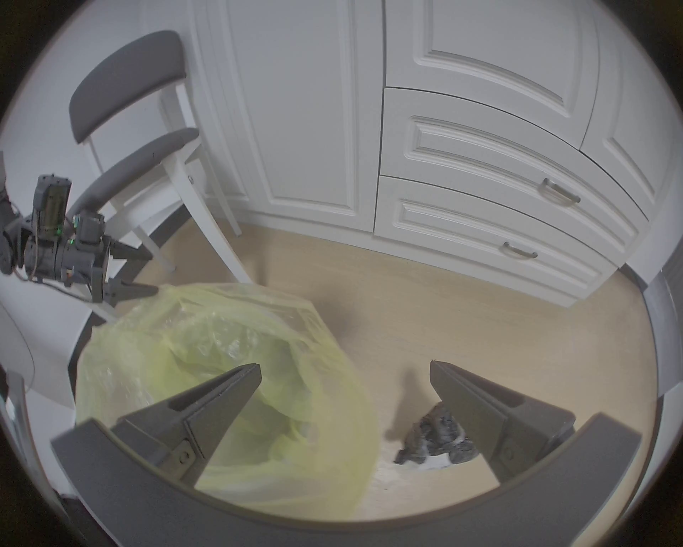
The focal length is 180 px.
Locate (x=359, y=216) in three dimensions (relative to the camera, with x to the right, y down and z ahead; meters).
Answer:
(0.049, -0.158, 0.496)

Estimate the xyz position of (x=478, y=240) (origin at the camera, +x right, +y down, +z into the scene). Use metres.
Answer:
(0.347, -0.085, 0.398)

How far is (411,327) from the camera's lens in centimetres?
43.8

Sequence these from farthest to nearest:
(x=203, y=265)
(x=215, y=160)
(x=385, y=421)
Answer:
(x=203, y=265) → (x=215, y=160) → (x=385, y=421)

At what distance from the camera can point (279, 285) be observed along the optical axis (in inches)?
21.04

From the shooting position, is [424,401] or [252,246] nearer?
[424,401]

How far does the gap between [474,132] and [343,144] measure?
0.865 ft

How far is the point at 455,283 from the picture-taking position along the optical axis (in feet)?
1.648

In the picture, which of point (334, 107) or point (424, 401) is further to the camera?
point (424, 401)

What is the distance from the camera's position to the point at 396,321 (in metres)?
0.450

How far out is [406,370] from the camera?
0.376m

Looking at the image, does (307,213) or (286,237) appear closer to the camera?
(307,213)

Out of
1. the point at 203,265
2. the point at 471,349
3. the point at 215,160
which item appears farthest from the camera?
the point at 203,265

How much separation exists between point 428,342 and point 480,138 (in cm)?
44.9

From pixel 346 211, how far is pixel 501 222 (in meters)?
0.396

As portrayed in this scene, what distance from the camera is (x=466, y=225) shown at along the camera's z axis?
1.255 feet

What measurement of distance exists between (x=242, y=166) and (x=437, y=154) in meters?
0.541

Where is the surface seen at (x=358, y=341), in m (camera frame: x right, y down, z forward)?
(0.041, 0.162, 0.426)

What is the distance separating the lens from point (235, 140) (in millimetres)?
413

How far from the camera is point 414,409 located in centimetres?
32.4

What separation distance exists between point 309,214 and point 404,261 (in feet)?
1.085

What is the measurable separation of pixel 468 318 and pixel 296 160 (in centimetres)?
61.9

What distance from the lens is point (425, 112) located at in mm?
245
